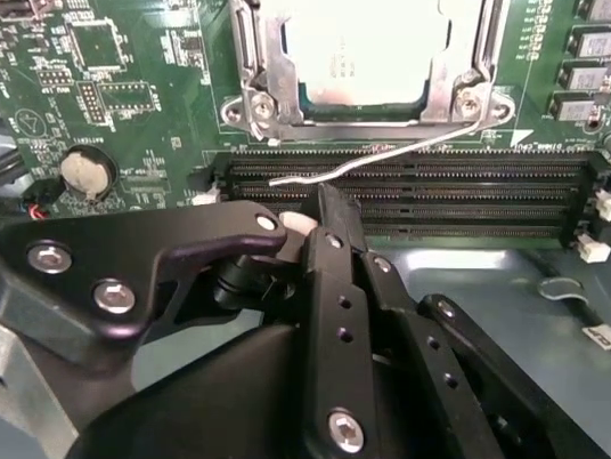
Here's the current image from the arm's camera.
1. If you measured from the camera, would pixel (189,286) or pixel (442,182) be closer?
Pixel (189,286) sits closer.
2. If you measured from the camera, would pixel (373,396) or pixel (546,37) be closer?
Pixel (373,396) sits closer.
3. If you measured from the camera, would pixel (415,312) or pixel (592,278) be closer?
Pixel (415,312) sits closer.
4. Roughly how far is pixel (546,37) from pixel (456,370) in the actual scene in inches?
It's about 4.4 in.
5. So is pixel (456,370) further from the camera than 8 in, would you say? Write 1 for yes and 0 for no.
0
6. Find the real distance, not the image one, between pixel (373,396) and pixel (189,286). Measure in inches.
Close to 1.9 in.
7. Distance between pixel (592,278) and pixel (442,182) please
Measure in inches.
2.9 in or so.
